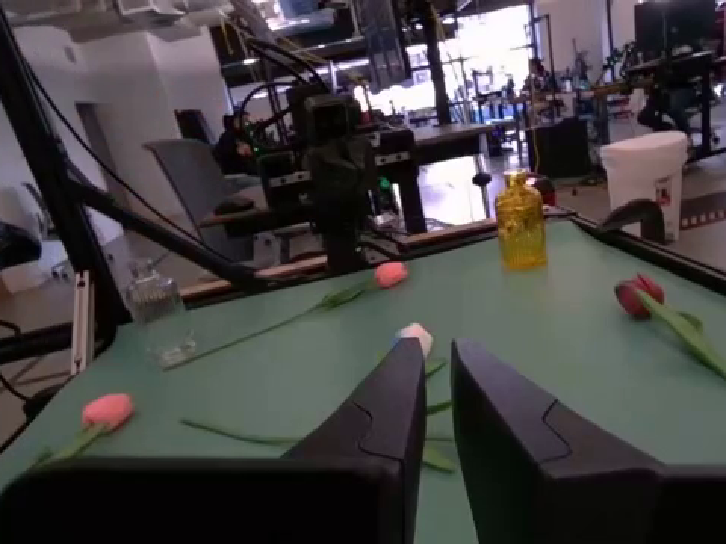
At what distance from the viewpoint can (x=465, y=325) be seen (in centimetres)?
52.8

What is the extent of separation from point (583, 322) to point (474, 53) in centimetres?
535.1

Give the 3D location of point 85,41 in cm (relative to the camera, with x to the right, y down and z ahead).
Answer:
(-314.8, -262.3, 571.8)

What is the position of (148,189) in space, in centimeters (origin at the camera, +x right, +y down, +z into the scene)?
(-257.5, -99.5, 605.5)

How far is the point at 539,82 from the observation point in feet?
16.719

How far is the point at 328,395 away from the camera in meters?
0.456

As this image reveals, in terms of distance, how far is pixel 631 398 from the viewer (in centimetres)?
35.3

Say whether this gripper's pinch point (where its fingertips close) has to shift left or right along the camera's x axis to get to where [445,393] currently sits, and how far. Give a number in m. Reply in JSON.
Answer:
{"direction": "right", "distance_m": 0.054}

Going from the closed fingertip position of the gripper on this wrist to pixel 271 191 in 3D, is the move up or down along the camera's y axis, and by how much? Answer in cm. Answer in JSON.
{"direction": "up", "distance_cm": 11.2}

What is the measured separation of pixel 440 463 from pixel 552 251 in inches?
17.19

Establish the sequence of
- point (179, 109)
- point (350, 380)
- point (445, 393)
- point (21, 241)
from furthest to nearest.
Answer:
point (179, 109) → point (21, 241) → point (350, 380) → point (445, 393)

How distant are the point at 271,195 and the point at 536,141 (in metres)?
4.829

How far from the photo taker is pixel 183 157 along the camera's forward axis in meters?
1.771

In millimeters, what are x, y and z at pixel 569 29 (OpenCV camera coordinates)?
(2213, -2601, 5085)

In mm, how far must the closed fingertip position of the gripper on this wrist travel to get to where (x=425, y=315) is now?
473

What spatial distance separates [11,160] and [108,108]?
1.165m

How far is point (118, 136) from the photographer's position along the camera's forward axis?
594.5cm

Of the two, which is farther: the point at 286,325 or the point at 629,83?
the point at 629,83

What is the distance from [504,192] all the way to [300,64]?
1.121 ft

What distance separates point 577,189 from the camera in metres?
4.302

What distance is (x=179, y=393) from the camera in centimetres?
52.5

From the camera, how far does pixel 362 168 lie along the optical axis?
0.550 metres

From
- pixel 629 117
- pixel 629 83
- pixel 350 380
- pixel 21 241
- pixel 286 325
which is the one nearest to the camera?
pixel 350 380

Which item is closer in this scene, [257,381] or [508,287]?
[257,381]

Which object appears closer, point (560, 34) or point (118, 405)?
point (118, 405)

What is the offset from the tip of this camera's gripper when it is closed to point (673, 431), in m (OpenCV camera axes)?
(0.190, 0.088, 0.203)

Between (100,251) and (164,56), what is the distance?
230.56 inches
